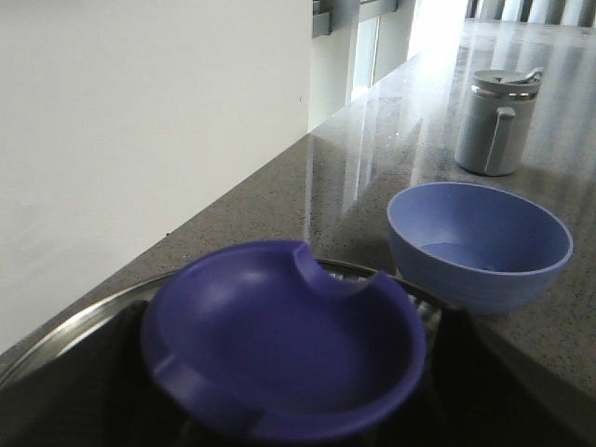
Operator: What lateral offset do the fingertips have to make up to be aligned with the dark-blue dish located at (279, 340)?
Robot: Left by 0.4 cm.
